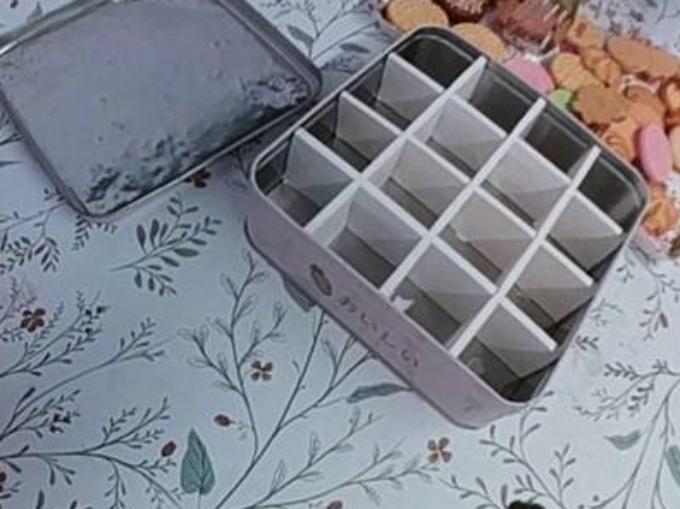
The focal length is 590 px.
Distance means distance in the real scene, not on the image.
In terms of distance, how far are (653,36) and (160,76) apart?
0.460 meters

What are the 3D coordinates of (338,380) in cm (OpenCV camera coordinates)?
(0.0, 6.6, 30.4)

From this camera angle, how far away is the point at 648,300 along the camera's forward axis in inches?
14.28

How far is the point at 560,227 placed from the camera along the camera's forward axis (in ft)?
1.143

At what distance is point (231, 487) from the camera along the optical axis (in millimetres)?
270

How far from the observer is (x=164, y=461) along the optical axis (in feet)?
0.883

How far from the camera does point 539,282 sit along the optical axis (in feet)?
1.061

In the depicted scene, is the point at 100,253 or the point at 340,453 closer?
the point at 340,453

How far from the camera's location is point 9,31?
1.174 feet

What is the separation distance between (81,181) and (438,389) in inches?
9.22

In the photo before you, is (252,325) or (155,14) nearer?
(252,325)

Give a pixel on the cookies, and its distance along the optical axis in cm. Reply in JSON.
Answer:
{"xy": [603, 102], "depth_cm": 38.7}

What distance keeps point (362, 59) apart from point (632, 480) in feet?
1.088

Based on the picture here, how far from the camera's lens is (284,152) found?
12.28 inches

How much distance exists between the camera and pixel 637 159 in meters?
0.396

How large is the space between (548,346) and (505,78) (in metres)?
0.178

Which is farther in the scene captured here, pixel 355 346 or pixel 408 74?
pixel 408 74

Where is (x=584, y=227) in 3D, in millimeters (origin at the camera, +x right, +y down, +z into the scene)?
(147, -15, 333)
